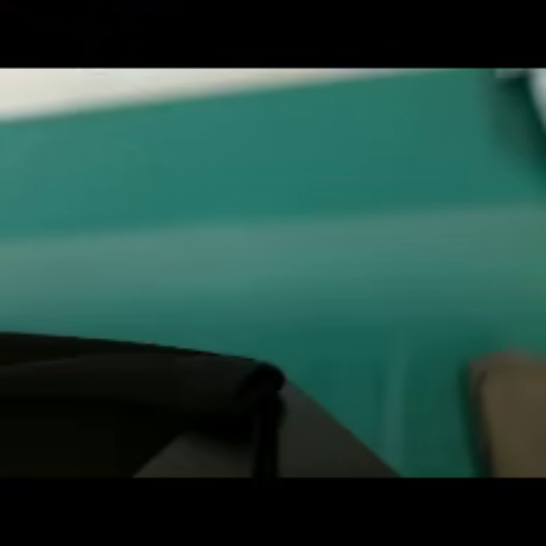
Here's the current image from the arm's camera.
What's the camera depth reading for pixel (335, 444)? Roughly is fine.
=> About 5 inches
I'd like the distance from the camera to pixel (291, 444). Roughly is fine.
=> About 5 inches
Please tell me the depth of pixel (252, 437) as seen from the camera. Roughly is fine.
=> About 5 inches
